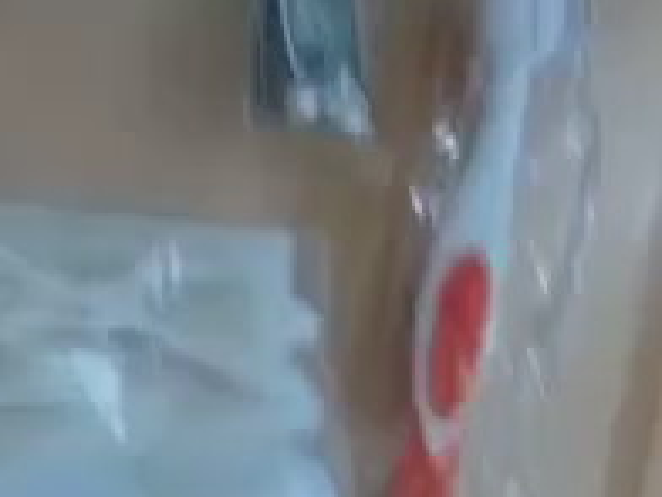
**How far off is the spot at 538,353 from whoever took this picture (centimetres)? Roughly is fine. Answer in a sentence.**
The z-distance from the camera to the spot at 538,353 is 21 centimetres.

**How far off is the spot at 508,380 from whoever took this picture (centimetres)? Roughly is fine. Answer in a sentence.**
The z-distance from the camera to the spot at 508,380 is 20 centimetres.

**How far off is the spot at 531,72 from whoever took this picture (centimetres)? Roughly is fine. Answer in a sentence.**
The z-distance from the camera to the spot at 531,72 is 24 centimetres.

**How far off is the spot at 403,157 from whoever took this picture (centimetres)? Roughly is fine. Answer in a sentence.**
The z-distance from the camera to the spot at 403,157 is 21 centimetres.

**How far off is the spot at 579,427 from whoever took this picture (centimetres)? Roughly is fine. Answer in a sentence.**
The z-distance from the camera to the spot at 579,427 is 20 centimetres.

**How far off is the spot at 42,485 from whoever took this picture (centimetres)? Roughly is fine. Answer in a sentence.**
The z-distance from the camera to the spot at 42,485 is 14 centimetres.

